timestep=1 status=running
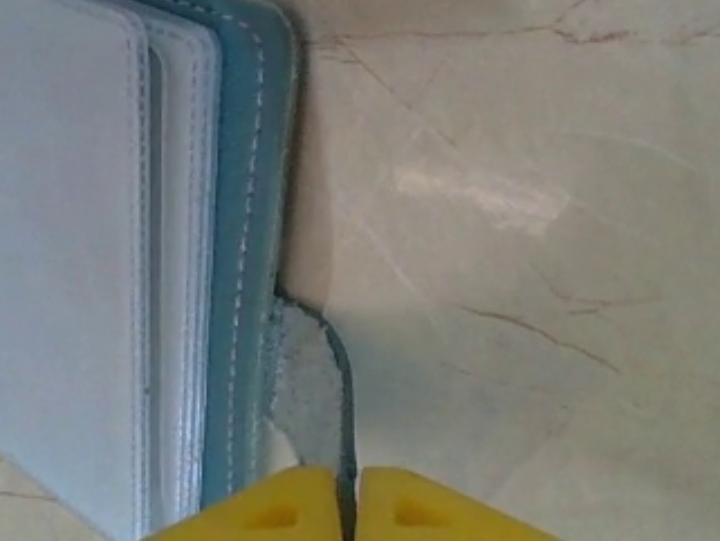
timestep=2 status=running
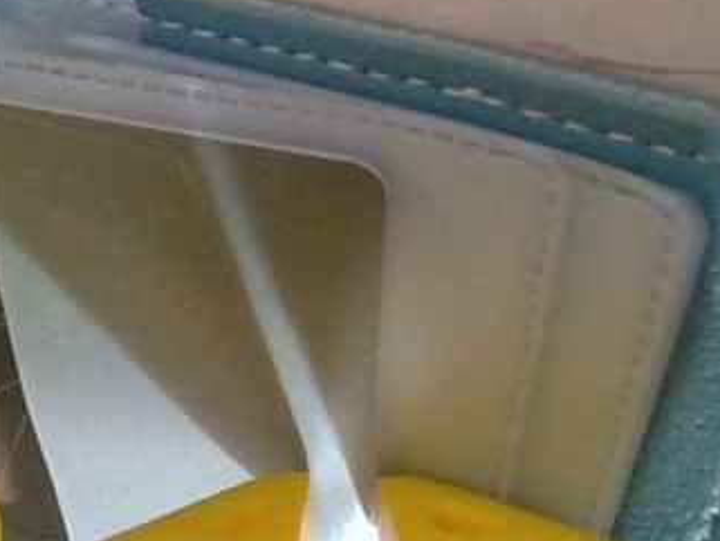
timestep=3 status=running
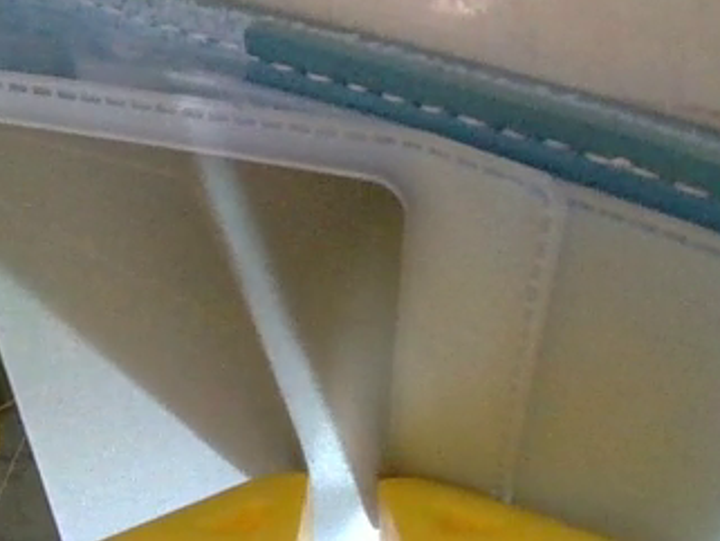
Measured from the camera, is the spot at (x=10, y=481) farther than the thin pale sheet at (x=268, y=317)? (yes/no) yes
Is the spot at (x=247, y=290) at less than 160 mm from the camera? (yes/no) yes
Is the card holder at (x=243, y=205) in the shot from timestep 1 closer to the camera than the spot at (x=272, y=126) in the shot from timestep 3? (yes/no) no
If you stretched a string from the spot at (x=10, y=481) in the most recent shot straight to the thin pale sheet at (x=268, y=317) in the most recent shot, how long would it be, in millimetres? approx. 53 mm
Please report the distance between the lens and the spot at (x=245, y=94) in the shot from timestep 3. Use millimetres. approx. 67 mm
